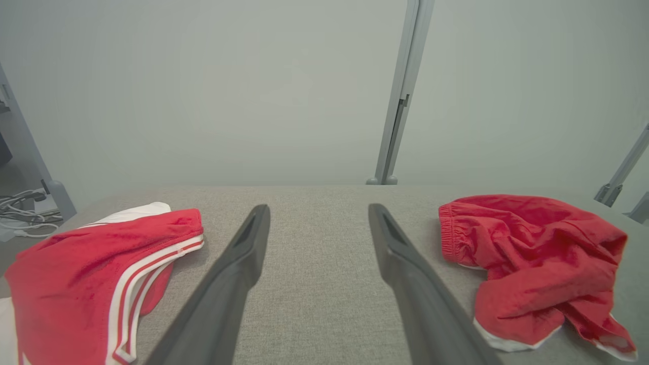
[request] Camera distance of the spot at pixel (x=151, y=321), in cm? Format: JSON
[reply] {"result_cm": 22.6}
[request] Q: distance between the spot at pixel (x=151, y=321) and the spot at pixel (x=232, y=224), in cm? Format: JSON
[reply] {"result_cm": 15.3}
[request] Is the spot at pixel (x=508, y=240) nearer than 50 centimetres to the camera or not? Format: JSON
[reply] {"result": true}
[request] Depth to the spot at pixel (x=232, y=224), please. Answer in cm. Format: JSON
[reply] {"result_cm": 35.5}
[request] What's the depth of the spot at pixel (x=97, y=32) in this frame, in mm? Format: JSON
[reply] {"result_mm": 525}
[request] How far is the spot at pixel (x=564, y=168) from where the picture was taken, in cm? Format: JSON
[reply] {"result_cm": 91.5}
